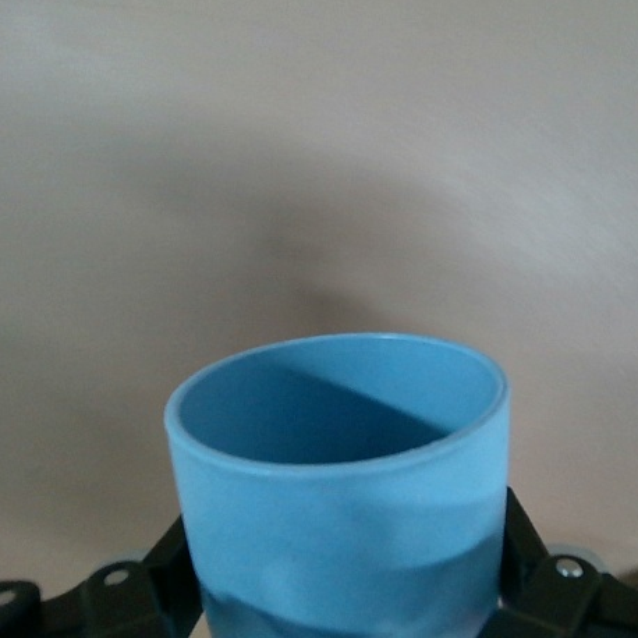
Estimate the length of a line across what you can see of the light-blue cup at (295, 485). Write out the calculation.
Physical span ≈ 7.1 cm
Edge pixels: (177, 485), (506, 485)
Span in pixels = 506 - 177 = 329 px
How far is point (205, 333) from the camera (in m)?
0.315
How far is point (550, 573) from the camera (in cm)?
10.7
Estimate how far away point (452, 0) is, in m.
0.273
